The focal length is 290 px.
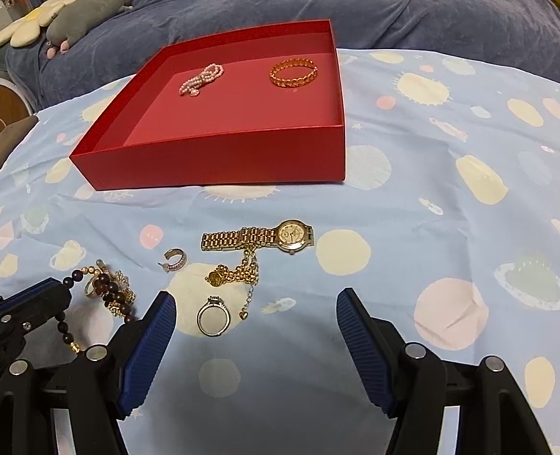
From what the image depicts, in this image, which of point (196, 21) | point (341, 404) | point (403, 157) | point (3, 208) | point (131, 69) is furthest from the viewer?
point (131, 69)

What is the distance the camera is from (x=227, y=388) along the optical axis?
14.3cm

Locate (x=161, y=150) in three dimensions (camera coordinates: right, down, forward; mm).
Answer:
(-87, -57, 199)

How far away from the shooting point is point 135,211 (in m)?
0.21

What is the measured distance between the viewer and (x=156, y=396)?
14.1 centimetres

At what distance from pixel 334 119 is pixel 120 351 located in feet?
0.80

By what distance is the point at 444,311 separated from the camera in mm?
149

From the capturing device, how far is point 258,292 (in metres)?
0.17

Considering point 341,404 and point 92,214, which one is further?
point 92,214

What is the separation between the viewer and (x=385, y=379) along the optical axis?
72mm

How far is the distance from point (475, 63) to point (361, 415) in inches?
17.14

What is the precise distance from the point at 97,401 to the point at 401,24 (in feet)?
2.89

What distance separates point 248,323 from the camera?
6.46 inches

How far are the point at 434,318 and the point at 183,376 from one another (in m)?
0.15

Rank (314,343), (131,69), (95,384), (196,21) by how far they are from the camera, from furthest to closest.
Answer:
(131,69) → (196,21) → (314,343) → (95,384)

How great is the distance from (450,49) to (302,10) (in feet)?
1.39

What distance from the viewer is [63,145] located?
1.050 feet

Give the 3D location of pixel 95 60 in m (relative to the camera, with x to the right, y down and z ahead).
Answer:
(-0.634, -0.584, 0.757)

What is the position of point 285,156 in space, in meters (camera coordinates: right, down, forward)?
(0.004, -0.047, 0.193)

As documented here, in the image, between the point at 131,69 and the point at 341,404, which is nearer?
the point at 341,404

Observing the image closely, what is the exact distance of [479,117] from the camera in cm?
23.8

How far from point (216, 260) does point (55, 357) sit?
150 mm

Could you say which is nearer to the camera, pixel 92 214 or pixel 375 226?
pixel 375 226
